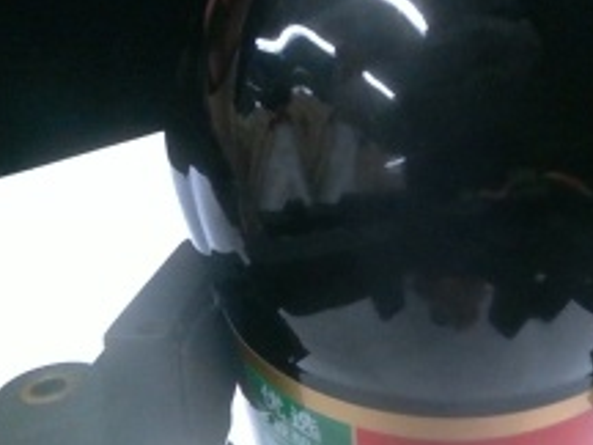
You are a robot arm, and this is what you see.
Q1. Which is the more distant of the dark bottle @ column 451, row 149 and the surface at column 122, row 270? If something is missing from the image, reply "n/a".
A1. The farther one is the surface at column 122, row 270.

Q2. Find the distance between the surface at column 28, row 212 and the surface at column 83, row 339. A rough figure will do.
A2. The distance is about 15 cm.

